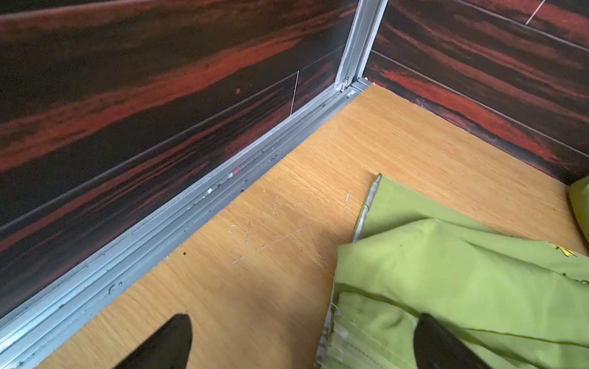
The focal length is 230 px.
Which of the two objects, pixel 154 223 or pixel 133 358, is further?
pixel 154 223

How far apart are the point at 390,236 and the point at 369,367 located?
105 mm

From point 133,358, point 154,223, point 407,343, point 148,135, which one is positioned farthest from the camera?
point 154,223

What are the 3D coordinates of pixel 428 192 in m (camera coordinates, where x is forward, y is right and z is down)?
(0.321, 0.189, 0.011)

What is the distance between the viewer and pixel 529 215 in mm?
323

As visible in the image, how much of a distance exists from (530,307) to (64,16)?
1.383ft

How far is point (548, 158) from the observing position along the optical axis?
0.406 m

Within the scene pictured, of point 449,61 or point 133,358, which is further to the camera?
point 449,61

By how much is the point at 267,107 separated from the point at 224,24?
138mm

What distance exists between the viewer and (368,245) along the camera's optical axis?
0.688 ft

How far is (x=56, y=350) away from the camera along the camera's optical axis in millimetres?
165

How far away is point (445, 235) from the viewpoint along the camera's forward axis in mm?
223

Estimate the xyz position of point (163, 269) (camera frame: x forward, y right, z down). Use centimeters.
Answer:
(20.7, -11.7, 7.2)

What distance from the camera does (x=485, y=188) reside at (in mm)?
344

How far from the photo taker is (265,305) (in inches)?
7.90

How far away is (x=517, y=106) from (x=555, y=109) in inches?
1.89

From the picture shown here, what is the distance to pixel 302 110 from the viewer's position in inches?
17.50

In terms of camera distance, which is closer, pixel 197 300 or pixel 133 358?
pixel 133 358

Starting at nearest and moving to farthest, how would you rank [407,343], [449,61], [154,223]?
[407,343] < [154,223] < [449,61]

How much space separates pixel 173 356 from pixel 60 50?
18.8cm

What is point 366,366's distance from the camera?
0.152 metres

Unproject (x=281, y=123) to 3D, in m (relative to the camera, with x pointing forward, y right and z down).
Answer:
(0.431, -0.022, -0.103)

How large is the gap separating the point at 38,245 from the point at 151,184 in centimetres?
9.8
